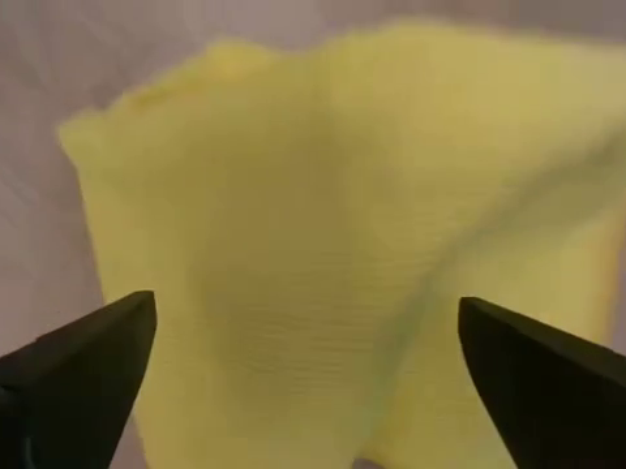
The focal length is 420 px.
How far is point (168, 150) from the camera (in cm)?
14.8
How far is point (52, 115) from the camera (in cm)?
15.0
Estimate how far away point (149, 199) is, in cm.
15.4
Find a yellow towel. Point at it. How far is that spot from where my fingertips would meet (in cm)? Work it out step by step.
Where the fingertips would meet: pixel (311, 308), depth ~ 10.9 cm
Yellow towel: pixel (292, 261), depth ~ 15.1 cm
Ahead = object depth - fingertip depth = 15.1 - 10.9 = 4.2 cm
Right of the fingertips ~ -0.3 cm
Down from the fingertips ~ -1.0 cm
Total distance = sqrt(ahead**2 + right**2 + down**2) = sqrt(4.2**2 + (-0.3)**2 + (-1.0)**2) = 4.3 cm
